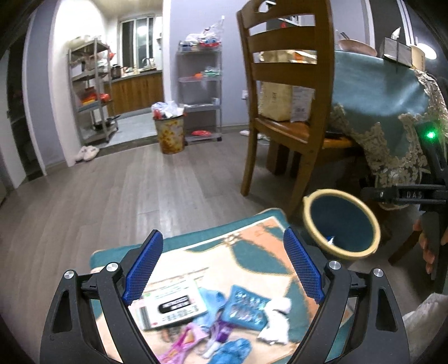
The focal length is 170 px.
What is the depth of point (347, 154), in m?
0.524
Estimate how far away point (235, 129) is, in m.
1.695
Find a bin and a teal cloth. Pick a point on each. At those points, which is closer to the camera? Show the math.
Bin: pixel (170, 129), depth ≈ 117.2 cm
Teal cloth: pixel (251, 257), depth ≈ 35.4 cm
Compare the depths: 35.4 < 117.2
Closer to the camera: teal cloth
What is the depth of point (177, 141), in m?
1.257
